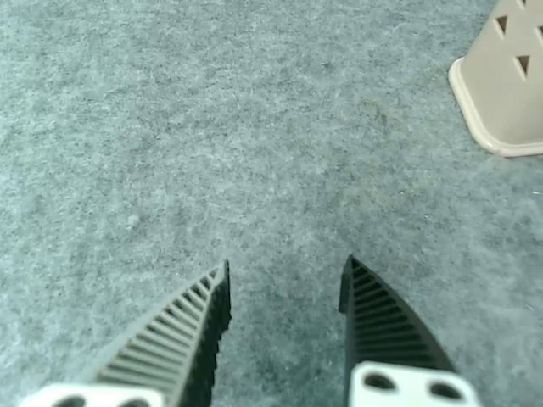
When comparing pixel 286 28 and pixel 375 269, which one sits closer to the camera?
pixel 375 269

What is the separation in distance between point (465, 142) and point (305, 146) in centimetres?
7.7

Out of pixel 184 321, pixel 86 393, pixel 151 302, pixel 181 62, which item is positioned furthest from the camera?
pixel 181 62

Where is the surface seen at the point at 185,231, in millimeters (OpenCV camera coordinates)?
(-33, 14, 163)

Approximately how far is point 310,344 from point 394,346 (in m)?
0.066

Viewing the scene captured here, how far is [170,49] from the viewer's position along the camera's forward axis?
200 millimetres

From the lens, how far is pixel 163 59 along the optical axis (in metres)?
0.197

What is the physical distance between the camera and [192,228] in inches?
6.43

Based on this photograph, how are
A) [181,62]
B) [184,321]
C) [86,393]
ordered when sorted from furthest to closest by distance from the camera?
[181,62], [184,321], [86,393]

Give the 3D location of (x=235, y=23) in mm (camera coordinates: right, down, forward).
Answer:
(-15, -95, 210)

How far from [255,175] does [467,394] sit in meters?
0.119

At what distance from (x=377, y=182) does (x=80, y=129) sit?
0.138 m

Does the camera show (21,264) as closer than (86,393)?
No

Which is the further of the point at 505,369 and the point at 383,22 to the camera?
the point at 383,22

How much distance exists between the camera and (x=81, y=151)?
174mm

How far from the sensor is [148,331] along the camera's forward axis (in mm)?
95

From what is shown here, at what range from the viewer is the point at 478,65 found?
0.179 meters

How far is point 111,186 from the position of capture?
16.8 centimetres

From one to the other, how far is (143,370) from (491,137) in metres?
0.181

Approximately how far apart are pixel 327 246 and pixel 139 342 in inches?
3.63

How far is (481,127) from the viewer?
0.185m

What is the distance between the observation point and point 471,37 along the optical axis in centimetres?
21.3

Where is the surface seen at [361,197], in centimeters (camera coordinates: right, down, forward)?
(4.4, 0.0, 17.3)
